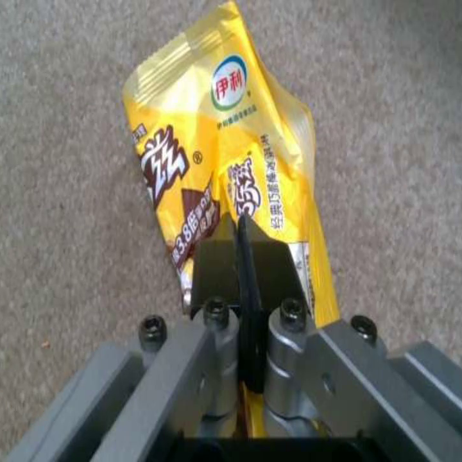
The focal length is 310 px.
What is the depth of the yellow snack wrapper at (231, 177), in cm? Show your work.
True size: about 8.1 cm
Endpoints: (152, 202), (314, 152)
Apparent size = sqrt((314 - 152)^2 + (202 - 152)^2) = 170 px
Depth = focal length * true size / apparent size = 310 * 8.1 / 170 = 14.8 cm
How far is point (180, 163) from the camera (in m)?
0.151
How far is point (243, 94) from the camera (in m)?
0.152
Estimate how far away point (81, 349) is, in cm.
14.1
